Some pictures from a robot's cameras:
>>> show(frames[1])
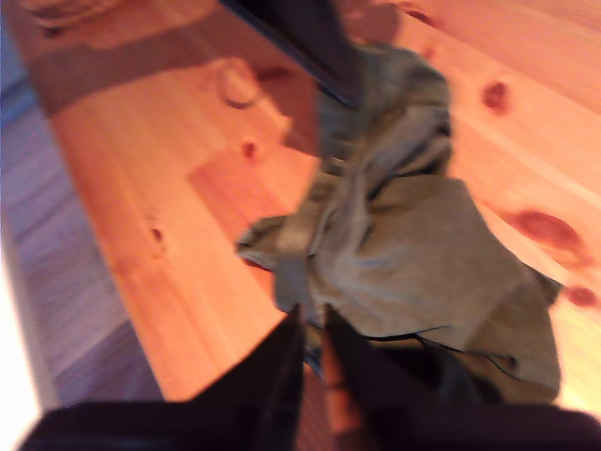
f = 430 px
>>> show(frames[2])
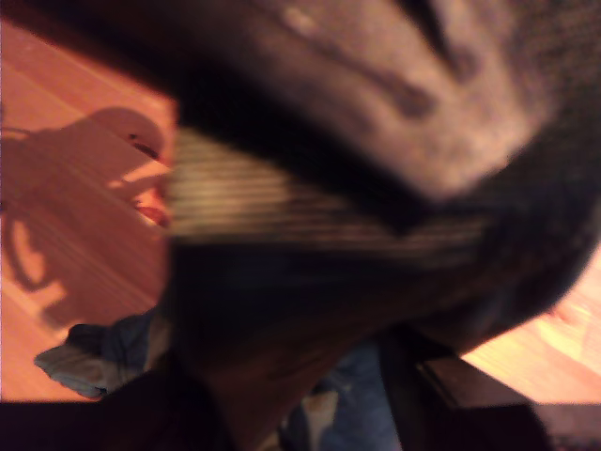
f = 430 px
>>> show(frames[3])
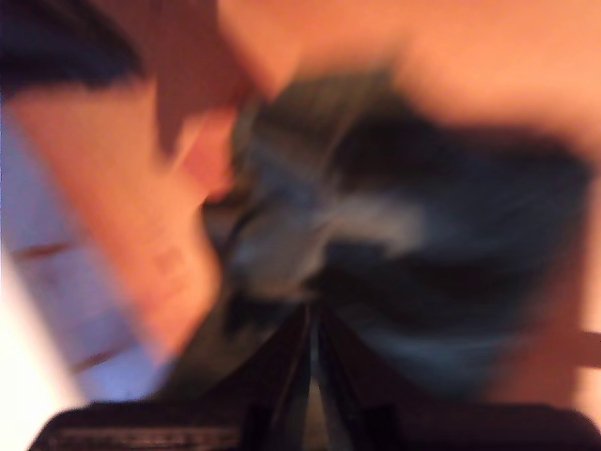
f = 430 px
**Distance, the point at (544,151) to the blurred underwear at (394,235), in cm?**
roughly 6.8 centimeters

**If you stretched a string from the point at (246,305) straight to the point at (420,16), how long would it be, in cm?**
Roughly 16.7 centimeters in a straight line.

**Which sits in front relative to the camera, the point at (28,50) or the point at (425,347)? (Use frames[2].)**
The point at (425,347).

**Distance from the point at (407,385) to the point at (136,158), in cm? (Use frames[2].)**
That's roughly 33.5 centimeters.

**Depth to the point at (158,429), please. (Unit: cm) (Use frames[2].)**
6.9 centimeters.

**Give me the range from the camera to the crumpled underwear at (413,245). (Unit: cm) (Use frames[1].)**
I'd estimate 20.9 centimeters.

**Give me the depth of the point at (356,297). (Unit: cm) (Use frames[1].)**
It's about 22.1 centimeters away.

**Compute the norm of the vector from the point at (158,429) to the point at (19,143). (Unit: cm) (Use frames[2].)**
They're about 38.3 centimeters apart.

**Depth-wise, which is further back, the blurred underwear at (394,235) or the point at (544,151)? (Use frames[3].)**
Farther: the blurred underwear at (394,235)

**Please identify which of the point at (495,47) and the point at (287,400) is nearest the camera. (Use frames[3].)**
The nearer one is the point at (287,400).

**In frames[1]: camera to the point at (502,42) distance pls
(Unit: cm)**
That's 32.6 centimeters.

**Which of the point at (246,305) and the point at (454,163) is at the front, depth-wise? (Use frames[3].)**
the point at (454,163)

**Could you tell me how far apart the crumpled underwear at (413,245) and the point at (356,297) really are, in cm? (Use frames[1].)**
My estimate is 4.0 centimeters.

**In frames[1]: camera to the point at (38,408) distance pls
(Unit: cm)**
29.0 centimeters or so.

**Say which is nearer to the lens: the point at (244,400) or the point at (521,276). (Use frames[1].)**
It's the point at (244,400).

